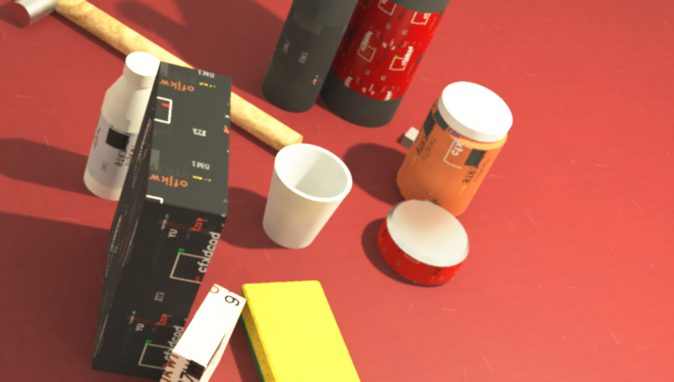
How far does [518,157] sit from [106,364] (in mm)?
577

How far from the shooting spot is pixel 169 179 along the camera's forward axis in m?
0.777

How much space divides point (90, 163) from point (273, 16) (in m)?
0.382

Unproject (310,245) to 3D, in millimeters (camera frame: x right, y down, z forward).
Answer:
(-25, 51, 1060)

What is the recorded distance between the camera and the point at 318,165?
3.449ft

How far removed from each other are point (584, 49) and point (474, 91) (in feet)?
1.446

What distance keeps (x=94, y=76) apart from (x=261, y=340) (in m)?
0.360

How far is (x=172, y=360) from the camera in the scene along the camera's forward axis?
2.696 feet

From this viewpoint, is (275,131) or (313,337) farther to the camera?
(275,131)

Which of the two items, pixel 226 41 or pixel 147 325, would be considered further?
pixel 226 41

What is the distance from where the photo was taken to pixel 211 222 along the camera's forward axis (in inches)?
30.46

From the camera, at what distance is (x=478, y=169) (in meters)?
1.103

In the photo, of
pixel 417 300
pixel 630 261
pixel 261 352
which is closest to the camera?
pixel 261 352

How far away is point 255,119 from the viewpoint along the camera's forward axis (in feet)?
3.701

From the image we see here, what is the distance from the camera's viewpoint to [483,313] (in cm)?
107.2

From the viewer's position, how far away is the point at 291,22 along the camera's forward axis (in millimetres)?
1135

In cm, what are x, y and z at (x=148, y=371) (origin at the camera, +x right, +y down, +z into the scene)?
(-14.7, 14.0, 88.3)
